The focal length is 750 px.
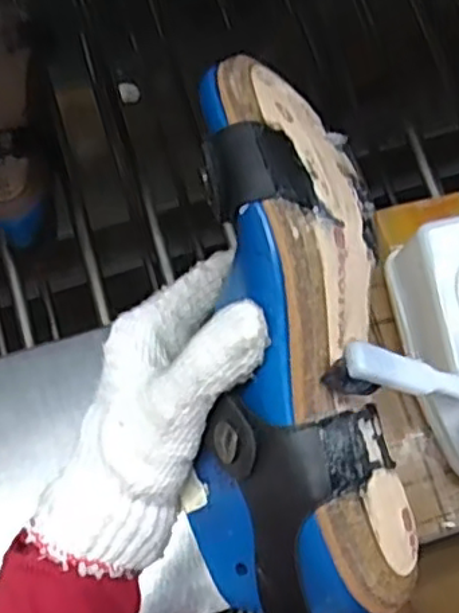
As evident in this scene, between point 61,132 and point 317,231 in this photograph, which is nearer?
point 317,231

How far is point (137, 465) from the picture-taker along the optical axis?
305 millimetres

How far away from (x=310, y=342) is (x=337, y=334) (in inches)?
0.62

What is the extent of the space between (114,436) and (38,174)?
413mm

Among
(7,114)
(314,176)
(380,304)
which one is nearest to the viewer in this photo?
(314,176)

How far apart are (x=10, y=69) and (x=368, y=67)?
58.7cm

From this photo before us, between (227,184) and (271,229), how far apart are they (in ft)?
0.08

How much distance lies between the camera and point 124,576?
32.3 cm

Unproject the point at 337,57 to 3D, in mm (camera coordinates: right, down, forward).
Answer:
(155, -353, 1081)

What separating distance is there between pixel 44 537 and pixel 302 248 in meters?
0.16

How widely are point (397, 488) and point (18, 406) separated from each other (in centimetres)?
37.8

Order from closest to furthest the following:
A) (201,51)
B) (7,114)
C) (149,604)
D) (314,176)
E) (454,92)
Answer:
1. (314,176)
2. (149,604)
3. (7,114)
4. (201,51)
5. (454,92)

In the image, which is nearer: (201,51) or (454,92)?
(201,51)

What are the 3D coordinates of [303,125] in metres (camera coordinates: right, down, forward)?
(0.033, -0.077, 0.327)

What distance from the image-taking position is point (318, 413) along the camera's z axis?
27.2 cm

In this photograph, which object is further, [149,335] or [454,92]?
[454,92]

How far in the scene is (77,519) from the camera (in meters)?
0.31

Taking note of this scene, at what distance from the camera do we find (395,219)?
0.58 m

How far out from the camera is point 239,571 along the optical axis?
1.034 feet

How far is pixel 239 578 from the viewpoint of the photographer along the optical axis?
316mm

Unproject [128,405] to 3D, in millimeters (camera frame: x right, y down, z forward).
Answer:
(-41, 41, 308)

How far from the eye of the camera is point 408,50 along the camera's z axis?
43.24 inches

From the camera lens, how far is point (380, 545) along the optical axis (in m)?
0.27
